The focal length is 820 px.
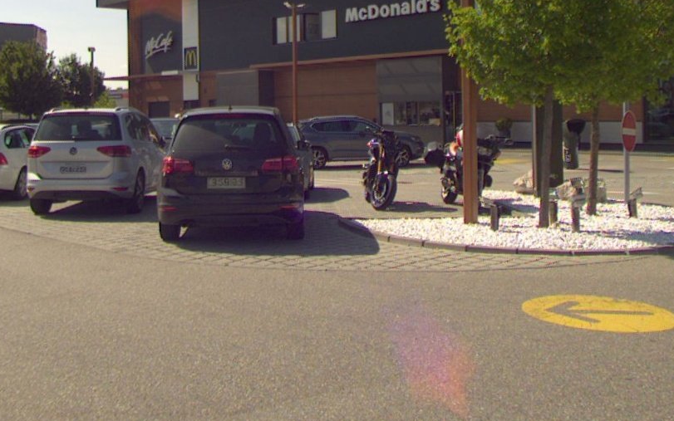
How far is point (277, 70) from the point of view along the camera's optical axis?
4388 centimetres

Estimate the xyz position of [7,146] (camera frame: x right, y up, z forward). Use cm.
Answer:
(-607, 108, 1454)

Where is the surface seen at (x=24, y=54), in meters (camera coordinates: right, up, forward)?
(-21.21, 10.04, 53.26)

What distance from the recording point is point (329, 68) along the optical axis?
4131 cm

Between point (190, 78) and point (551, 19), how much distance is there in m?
42.0

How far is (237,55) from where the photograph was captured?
46.0m

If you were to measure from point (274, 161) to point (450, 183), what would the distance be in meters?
5.19

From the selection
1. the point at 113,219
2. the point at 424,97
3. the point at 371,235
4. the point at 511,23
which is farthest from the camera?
the point at 424,97

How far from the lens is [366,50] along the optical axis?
1558 inches

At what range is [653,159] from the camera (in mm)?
27129

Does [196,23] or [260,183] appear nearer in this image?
[260,183]

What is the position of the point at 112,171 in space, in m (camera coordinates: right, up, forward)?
(-3.38, 0.54, 12.16)

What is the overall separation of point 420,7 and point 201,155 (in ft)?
96.6

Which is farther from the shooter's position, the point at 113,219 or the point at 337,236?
the point at 113,219

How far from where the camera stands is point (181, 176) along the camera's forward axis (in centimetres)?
914

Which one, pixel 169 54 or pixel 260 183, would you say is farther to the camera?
pixel 169 54

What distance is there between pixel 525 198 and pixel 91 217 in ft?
21.9

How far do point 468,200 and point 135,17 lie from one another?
46162 mm

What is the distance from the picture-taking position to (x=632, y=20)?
1031cm

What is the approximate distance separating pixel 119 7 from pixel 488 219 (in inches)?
1884

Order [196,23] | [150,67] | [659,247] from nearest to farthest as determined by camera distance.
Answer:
1. [659,247]
2. [196,23]
3. [150,67]

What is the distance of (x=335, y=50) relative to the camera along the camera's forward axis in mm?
40985

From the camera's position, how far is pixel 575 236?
9455mm
